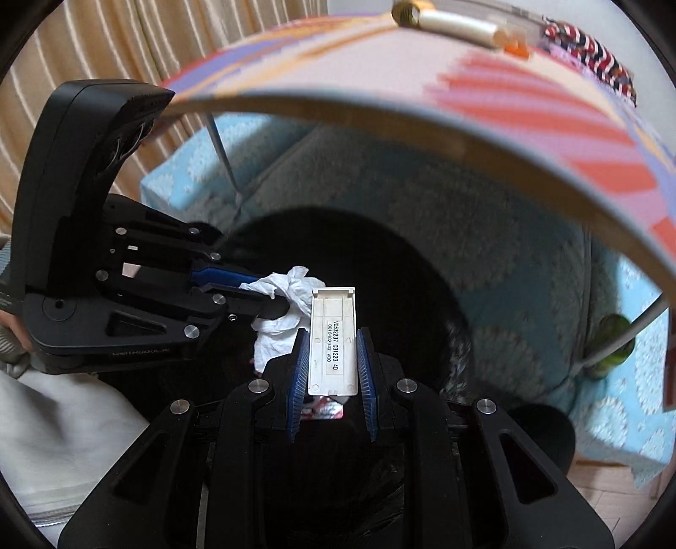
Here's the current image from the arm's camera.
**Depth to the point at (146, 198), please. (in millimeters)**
Roughly 652 millimeters from the viewpoint.

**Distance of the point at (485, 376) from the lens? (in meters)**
Close to 0.279 meters.

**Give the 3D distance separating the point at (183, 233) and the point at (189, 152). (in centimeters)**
Around 66.0 centimeters.

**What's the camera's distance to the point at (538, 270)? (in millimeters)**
Depth: 311 millimeters.

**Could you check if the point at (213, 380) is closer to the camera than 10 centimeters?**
Nope.

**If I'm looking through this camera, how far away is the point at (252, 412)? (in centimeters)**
The camera is 6.6 centimeters from the point at (252, 412).

